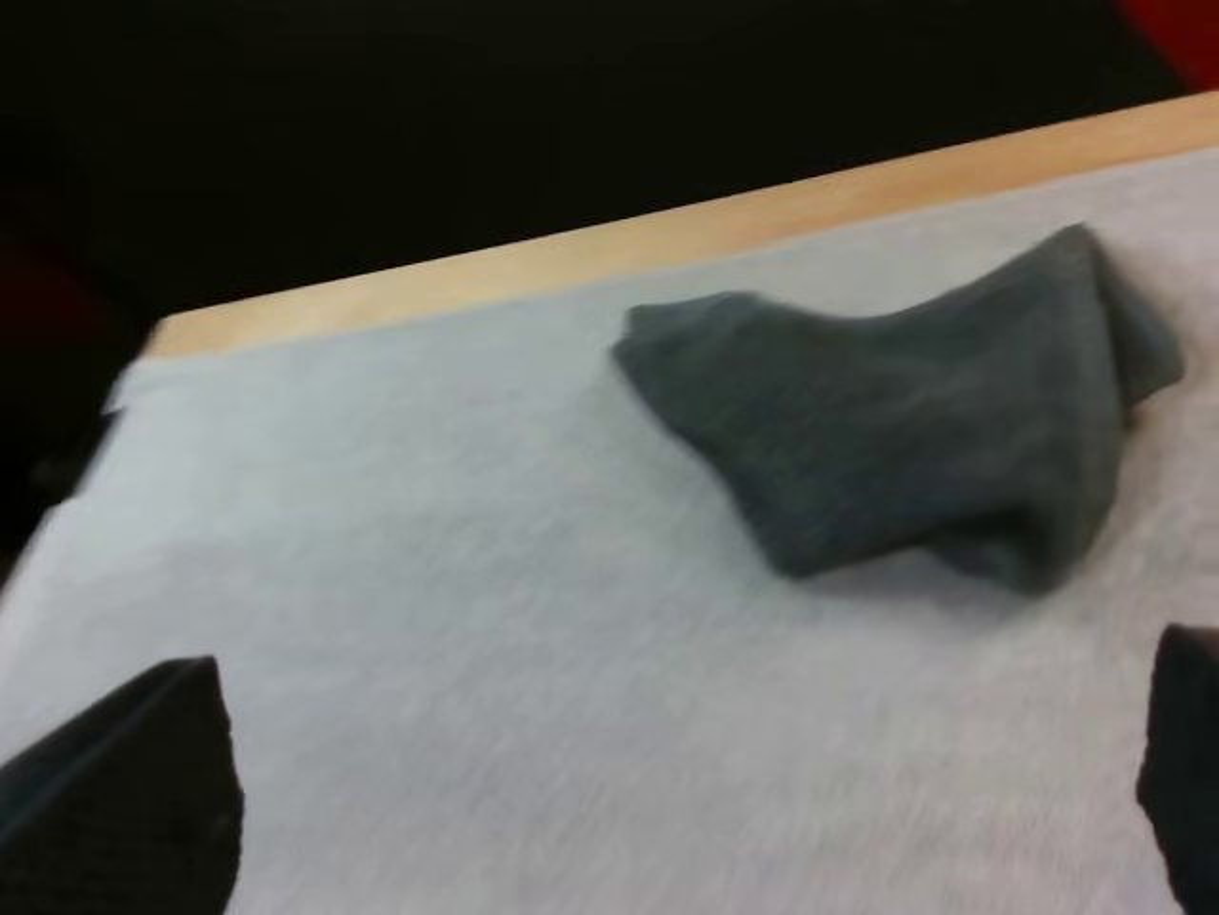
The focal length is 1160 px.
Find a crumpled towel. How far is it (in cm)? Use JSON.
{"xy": [913, 427], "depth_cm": 39.8}
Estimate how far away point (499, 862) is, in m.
0.45
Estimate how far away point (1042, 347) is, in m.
0.39
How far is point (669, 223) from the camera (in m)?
0.60
